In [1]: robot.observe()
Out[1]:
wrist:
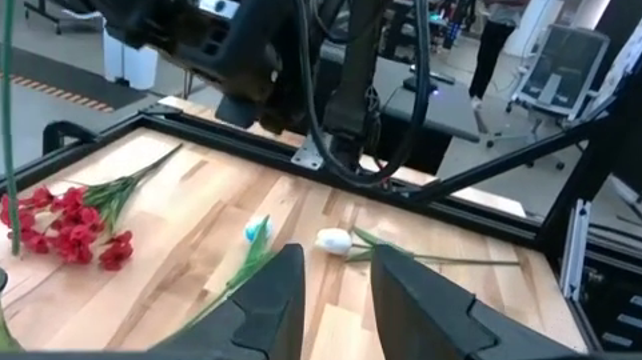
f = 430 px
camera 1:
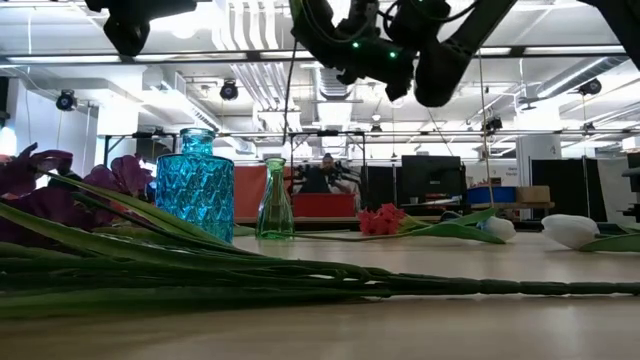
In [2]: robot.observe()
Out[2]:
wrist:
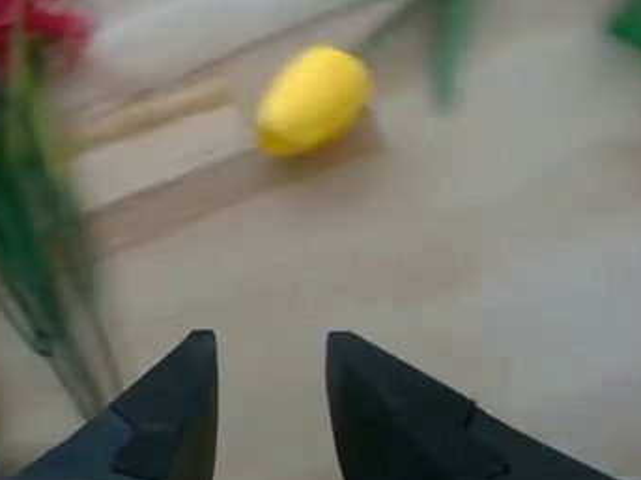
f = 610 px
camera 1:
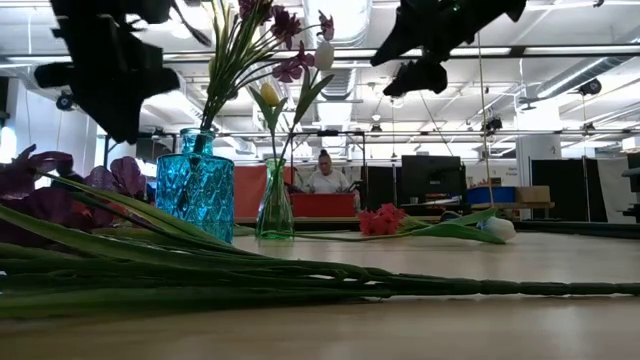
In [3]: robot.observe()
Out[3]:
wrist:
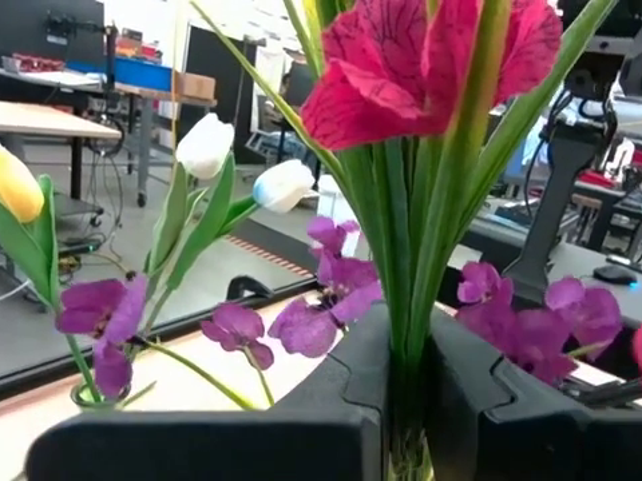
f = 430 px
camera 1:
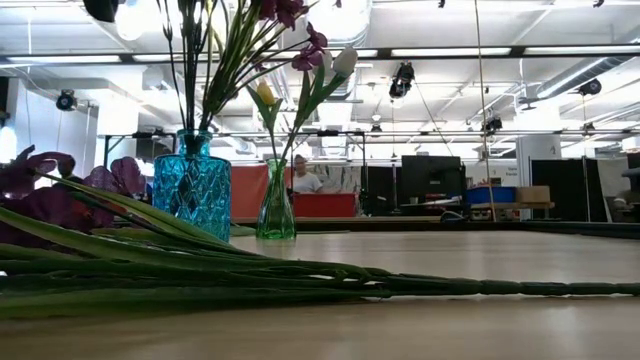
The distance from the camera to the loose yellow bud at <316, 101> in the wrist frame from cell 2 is 0.23 m.
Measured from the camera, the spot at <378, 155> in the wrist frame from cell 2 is 0.25 m away.
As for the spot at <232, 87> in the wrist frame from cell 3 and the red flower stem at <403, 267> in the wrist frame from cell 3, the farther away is the spot at <232, 87> in the wrist frame from cell 3.
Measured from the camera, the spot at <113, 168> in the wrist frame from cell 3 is 4.15 m away.
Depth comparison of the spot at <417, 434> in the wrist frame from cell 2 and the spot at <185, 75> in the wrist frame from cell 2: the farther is the spot at <185, 75> in the wrist frame from cell 2.
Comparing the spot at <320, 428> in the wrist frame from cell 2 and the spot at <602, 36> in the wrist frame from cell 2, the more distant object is the spot at <602, 36> in the wrist frame from cell 2.
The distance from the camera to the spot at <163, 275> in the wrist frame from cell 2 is 0.24 m.
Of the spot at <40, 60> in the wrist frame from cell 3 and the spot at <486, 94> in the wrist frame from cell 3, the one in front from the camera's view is the spot at <486, 94> in the wrist frame from cell 3.
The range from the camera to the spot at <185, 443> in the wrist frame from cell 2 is 0.07 m.
